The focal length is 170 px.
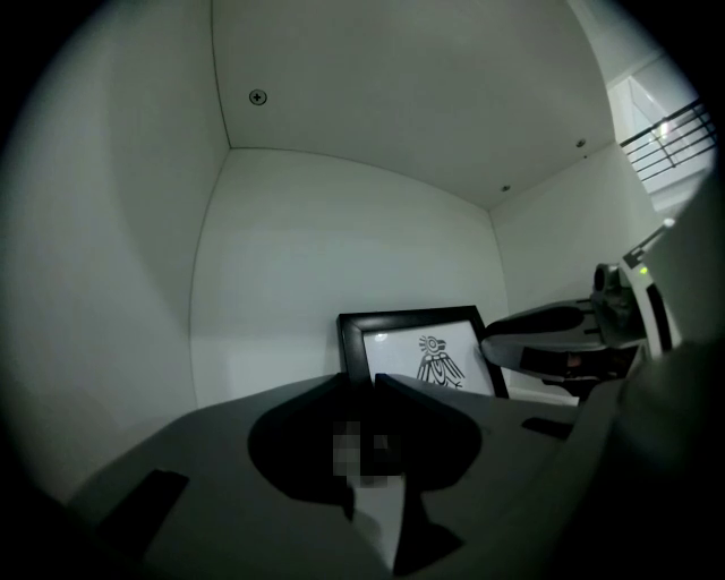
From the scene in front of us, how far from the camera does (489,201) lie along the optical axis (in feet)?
0.715

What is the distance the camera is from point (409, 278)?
6.37 inches

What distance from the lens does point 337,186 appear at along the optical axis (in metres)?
0.151

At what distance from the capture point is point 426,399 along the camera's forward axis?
0.205 ft

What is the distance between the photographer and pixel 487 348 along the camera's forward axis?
5.28 inches

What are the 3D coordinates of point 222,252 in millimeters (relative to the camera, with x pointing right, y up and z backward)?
(-108, 29, -110)

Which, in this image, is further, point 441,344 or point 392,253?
point 392,253

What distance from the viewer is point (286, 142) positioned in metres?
0.127

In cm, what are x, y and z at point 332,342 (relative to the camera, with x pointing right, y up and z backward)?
(-2.3, -4.1, -12.8)

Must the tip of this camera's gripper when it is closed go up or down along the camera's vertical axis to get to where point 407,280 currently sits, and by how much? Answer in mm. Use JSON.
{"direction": "up", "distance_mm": 62}

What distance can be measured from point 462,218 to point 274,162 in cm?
24.1

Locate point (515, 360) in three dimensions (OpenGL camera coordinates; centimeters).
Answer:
(12.1, -5.6, -10.2)

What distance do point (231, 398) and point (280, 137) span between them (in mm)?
228

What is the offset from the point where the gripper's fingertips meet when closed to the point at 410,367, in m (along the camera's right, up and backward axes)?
(0.030, -0.007, -0.012)

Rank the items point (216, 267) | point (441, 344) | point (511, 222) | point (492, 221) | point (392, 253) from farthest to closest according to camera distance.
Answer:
point (492, 221) > point (511, 222) > point (392, 253) > point (441, 344) > point (216, 267)

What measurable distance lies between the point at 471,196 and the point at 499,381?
0.247 meters

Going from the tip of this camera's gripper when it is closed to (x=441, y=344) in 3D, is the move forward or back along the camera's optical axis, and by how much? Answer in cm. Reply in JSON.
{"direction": "forward", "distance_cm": 2.5}

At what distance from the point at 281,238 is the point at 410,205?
0.141 metres

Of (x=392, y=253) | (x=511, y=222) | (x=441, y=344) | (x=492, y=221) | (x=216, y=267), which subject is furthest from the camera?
(x=492, y=221)

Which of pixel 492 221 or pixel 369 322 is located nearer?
pixel 369 322

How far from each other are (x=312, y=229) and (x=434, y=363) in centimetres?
15.0

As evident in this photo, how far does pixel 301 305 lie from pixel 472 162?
0.241 metres

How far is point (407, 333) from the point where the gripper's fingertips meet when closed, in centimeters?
4.0

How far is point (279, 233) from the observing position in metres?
0.128

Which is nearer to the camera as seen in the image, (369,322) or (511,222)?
(369,322)

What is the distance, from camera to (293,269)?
0.128 meters

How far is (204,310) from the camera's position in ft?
0.328
